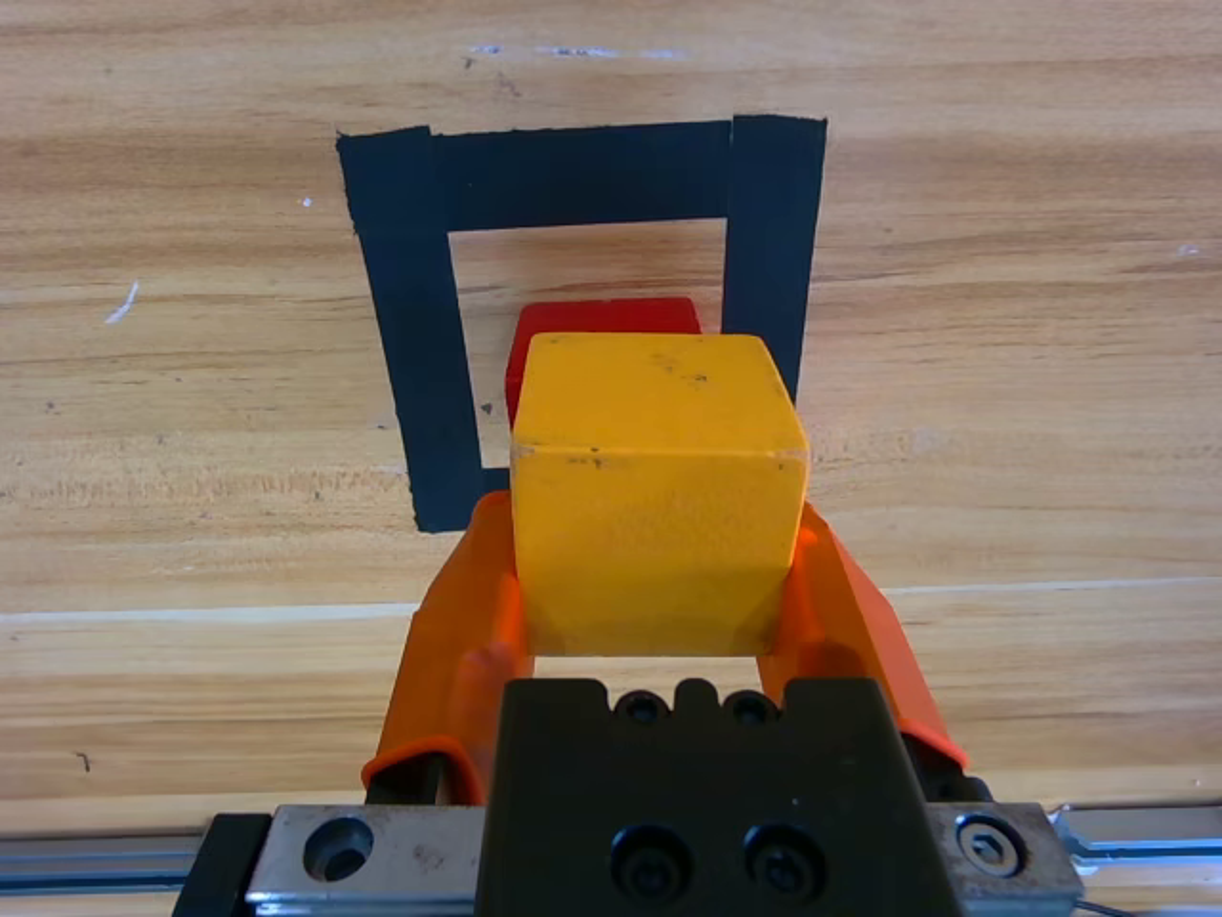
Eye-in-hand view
### What's the yellow cube at (659,444)'s width?
(1) 29 mm (2) 43 mm
(2)

